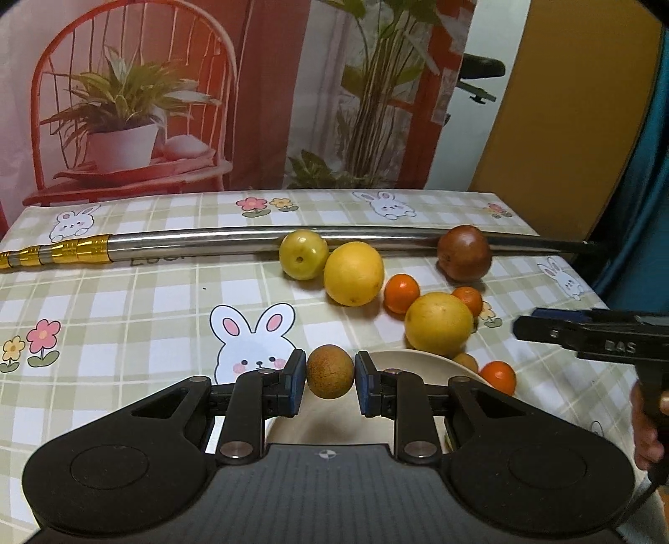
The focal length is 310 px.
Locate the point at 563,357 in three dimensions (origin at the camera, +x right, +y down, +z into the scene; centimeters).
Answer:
(27.7, 8.6, 28.3)

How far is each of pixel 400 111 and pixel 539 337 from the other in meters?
0.592

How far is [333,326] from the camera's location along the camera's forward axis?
0.271 metres

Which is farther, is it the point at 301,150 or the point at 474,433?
the point at 301,150

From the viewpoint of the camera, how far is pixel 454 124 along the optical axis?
0.925 m

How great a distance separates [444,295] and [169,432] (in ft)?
0.755

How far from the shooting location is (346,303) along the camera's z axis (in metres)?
0.273

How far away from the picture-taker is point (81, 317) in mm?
218

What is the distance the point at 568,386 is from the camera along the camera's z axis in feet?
0.827

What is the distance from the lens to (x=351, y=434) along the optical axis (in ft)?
0.636

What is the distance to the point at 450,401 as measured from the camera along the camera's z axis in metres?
0.086

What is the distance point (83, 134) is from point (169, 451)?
0.606 m

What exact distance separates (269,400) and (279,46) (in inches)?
22.48

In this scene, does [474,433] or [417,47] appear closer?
[474,433]

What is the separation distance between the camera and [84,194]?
460mm

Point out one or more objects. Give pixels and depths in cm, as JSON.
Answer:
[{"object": "dark red-brown fruit", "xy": [464, 252], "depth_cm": 31.5}, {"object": "orange", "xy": [498, 378], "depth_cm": 21.7}, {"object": "yellow-green fruit", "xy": [303, 254], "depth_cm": 28.0}, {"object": "beige plate", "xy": [418, 363], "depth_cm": 22.8}, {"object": "long steel pole", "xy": [209, 243], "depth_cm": 29.5}, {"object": "small brown round fruit", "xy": [329, 378], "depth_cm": 14.3}]

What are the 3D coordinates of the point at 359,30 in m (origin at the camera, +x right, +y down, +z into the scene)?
(0.060, -0.484, 0.452)

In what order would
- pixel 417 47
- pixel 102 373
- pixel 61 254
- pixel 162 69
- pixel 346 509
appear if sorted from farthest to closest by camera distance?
pixel 417 47 → pixel 162 69 → pixel 61 254 → pixel 102 373 → pixel 346 509
